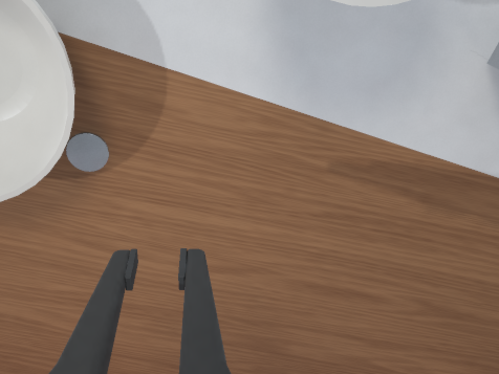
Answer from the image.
The move that takes the tool tip to the spot at pixel column 83, row 78, in its own frame, is 51 mm to the left, 30 mm up and 115 mm forward.
With respect to the fingers, the coin at column 87, row 151 is located on the left.
The along-axis distance from the fingertips to the coin at column 87, row 151 works out to 113 mm.
